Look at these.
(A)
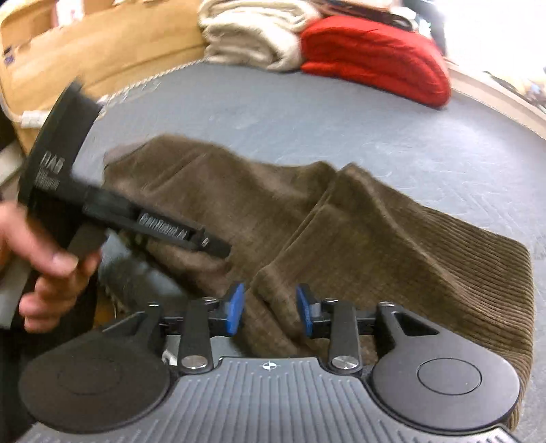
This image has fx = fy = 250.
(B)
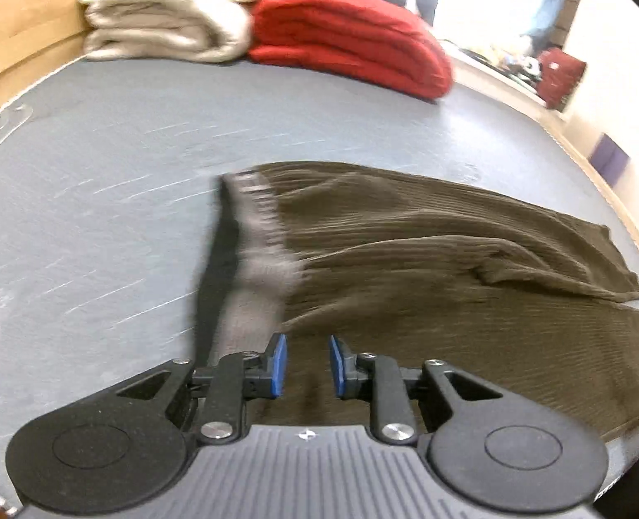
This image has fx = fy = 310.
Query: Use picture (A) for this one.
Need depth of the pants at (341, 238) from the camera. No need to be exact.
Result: 267 mm
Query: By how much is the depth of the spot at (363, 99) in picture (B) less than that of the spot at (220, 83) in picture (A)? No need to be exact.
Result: 145 mm
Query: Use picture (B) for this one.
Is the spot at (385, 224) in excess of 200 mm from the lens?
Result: Yes
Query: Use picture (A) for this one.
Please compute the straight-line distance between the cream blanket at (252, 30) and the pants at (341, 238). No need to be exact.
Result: 1004 mm
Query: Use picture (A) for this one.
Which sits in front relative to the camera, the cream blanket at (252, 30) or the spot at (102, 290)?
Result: The spot at (102, 290)
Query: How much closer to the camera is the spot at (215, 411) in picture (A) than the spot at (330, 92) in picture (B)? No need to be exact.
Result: 612 mm
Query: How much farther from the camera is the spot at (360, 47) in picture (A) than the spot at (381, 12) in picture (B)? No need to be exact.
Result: 99 mm
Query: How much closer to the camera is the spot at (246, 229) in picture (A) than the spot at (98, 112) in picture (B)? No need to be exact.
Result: 147 mm
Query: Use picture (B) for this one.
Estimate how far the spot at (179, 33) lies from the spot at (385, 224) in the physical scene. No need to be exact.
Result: 783 mm
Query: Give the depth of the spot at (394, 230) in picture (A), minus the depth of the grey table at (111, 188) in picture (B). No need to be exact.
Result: -76 mm
